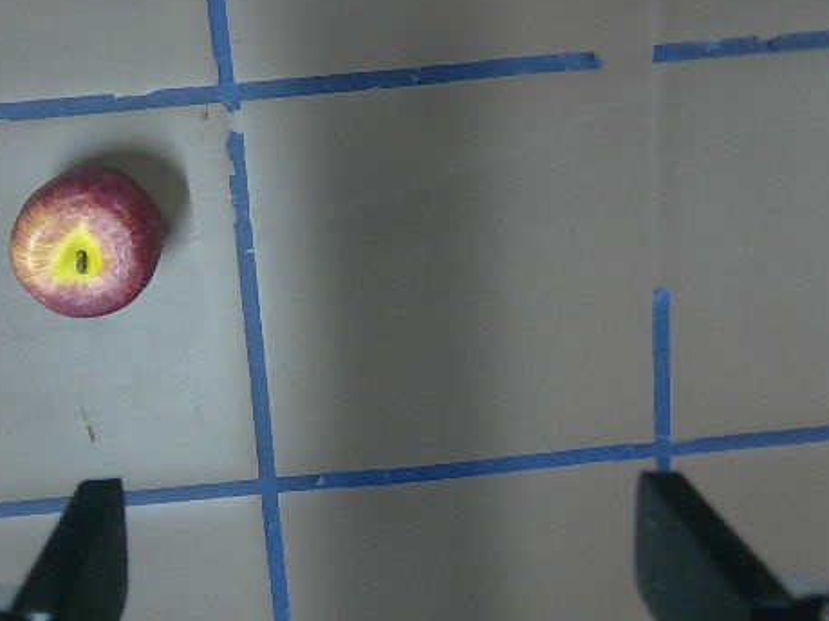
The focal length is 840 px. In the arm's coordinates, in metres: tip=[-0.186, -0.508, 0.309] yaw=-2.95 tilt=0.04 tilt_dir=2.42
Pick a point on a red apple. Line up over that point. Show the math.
Red apple: at (85, 240)
Going straight down, the gripper lands at: (321, 212)
Offset right in the picture ≈ -0.118 m
Offset up in the picture ≈ 0.000 m
Picture right, in the arm's axes = (cos(yaw), sin(yaw)) = (cos(-2.95), sin(-2.95)) = (-0.982, -0.190)
Picture up, in the arm's axes = (-sin(yaw), cos(yaw)) = (0.190, -0.982)
Move = offset right * picture right + offset up * picture up = -0.118 * (-0.982, -0.190) + 0.000 * (0.190, -0.982) = (0.116, 0.022) m
Target = tip + move = (-0.186, -0.508) + (0.116, 0.022) = (-0.070, -0.486) m
Length of the move = sqrt(0.116^2 + 0.022^2) = 0.118 m
Lined up to begin with (within 0.02 m)? 0.118 >= 0.02, so no
